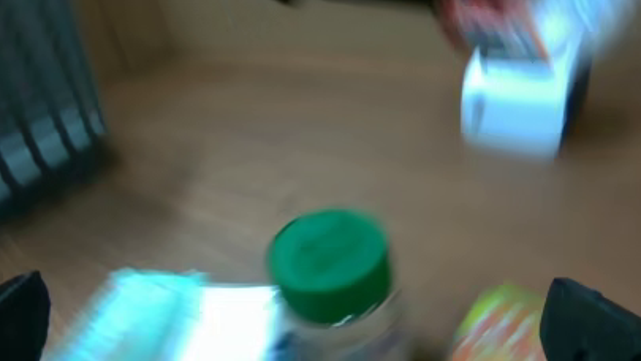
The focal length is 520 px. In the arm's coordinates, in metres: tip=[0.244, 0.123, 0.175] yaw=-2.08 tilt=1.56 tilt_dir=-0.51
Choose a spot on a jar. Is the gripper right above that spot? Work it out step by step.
Jar: at (329, 269)
Going straight down, the gripper lands: below the picture
Gap right in the picture ≈ -0.011 m
Gap up in the picture ≈ 0.126 m
Picture right, in the arm's axes = (cos(yaw), sin(yaw)) = (cos(-2.08), sin(-2.08)) = (-0.487, -0.873)
Picture up, in the arm's axes = (-sin(yaw), cos(yaw)) = (0.873, -0.487)
Move = gap right · picture right + gap up · picture up = -0.011 · (-0.487, -0.873) + 0.126 · (0.873, -0.487) = (0.115, -0.052) m
Goal = tip + move = (0.244, 0.123) + (0.115, -0.052) = (0.359, 0.071) m
Length of the move = √(0.115² + (-0.052)²) = 0.126 m
Lined up (within 0.02 m)? 0.126 ≥ 0.02, so no
